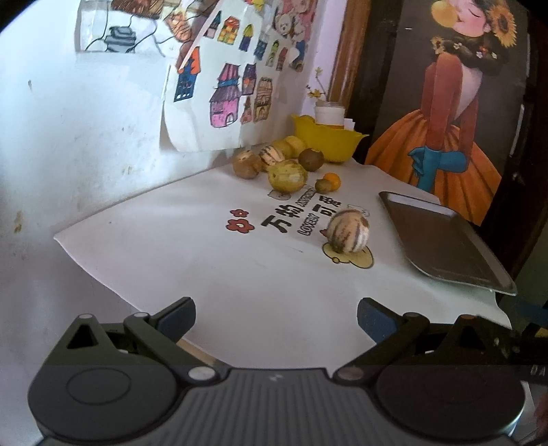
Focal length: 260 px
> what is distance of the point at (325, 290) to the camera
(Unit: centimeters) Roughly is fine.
About 22 centimeters
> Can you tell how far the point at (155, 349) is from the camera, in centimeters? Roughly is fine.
About 7 centimeters
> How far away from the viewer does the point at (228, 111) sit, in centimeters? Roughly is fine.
About 39 centimeters
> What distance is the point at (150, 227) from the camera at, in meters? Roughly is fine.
About 0.23 meters
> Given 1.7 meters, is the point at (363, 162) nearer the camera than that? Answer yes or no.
Yes
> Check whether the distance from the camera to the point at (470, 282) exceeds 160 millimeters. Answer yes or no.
Yes
